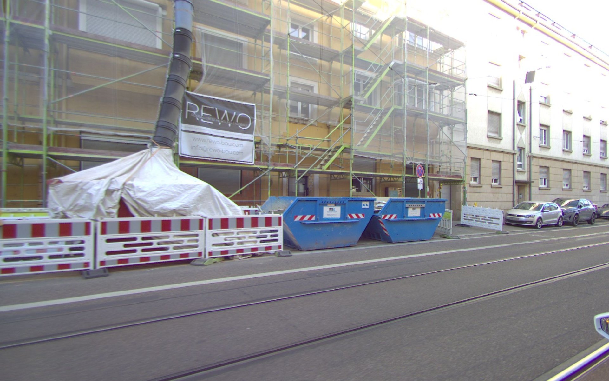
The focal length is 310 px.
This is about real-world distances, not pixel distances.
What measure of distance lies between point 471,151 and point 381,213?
42.9 feet

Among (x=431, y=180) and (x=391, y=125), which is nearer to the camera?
(x=391, y=125)

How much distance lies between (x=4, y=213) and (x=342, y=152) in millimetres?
11877

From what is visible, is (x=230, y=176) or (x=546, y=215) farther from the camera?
(x=546, y=215)

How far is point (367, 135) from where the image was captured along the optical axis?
43.8ft

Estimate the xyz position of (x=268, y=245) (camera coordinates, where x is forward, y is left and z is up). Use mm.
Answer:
(8256, 1020, -1345)

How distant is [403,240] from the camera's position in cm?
1086

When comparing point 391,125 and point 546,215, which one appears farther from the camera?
point 546,215

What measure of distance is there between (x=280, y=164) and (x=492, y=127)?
18042mm

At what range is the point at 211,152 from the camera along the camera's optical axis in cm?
990

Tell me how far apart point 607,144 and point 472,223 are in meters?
28.7

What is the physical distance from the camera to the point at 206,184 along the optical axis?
38.8ft

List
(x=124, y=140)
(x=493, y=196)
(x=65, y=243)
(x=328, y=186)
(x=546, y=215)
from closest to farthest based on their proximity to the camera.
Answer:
(x=65, y=243) → (x=124, y=140) → (x=328, y=186) → (x=546, y=215) → (x=493, y=196)

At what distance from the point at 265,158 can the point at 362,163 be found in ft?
17.5

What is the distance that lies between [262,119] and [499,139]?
18138 mm

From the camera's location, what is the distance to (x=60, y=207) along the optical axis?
25.8 ft

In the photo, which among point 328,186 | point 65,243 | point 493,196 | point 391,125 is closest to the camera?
point 65,243

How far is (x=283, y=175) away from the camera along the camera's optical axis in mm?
13308

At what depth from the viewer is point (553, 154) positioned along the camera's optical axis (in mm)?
26191

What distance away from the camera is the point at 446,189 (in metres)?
20.1

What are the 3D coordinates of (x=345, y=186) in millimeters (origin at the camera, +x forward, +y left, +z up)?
(15025, -1866, 286)

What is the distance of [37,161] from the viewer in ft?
29.8

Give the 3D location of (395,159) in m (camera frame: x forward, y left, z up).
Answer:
(16.75, -4.74, 1.70)
